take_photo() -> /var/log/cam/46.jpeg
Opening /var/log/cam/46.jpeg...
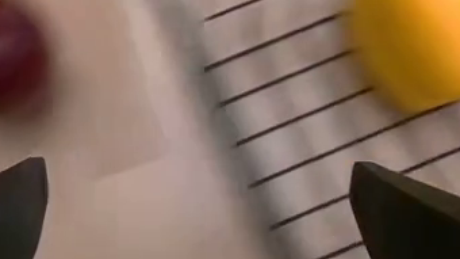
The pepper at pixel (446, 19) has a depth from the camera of 22.0 cm.
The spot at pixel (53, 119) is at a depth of 26.4 cm.
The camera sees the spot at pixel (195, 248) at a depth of 25.1 cm.
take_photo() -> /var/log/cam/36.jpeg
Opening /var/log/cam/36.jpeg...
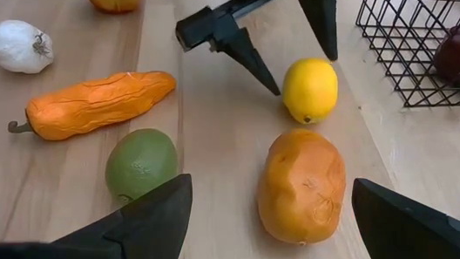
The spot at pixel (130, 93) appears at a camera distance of 25.0 cm.
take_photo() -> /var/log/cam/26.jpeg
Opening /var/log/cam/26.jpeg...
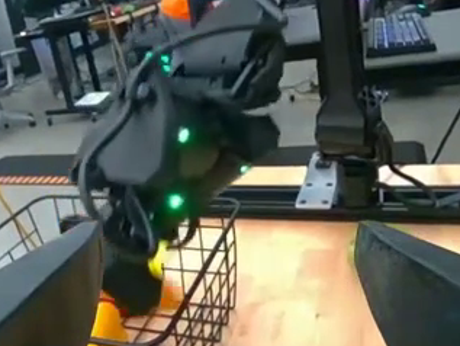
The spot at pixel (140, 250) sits 35.3 cm from the camera.
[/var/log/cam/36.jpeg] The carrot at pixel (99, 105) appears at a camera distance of 23.8 cm.
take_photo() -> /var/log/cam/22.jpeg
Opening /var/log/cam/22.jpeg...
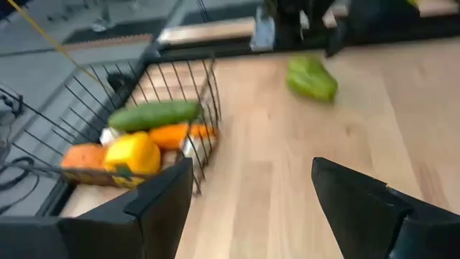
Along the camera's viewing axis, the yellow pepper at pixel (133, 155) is 34.3 cm out.
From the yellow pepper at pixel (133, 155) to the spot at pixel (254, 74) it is 30.2 cm.
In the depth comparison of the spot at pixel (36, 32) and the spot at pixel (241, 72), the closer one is the spot at pixel (241, 72).
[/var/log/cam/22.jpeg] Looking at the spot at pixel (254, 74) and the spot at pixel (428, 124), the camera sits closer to the spot at pixel (428, 124).
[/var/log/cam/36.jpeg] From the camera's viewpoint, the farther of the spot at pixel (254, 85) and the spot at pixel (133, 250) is the spot at pixel (254, 85).
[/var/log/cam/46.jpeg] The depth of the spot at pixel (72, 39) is 27.7 cm.
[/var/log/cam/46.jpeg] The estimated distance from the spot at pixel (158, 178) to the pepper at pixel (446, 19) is 16.9 cm.
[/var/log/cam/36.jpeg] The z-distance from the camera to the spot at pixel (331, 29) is 26.3 cm.
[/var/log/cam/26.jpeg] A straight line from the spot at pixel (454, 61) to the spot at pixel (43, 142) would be 384.7 cm long.
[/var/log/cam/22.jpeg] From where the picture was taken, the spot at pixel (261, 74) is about 50.3 cm away.
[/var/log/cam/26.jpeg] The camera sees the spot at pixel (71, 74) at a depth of 491.5 cm.
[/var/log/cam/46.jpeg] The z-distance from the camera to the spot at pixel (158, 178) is 25.9 cm.
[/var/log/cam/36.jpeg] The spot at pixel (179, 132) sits 26.0 cm from the camera.
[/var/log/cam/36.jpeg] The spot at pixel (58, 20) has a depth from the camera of 33.5 cm.
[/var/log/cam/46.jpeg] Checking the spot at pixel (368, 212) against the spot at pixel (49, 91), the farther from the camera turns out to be the spot at pixel (49, 91).
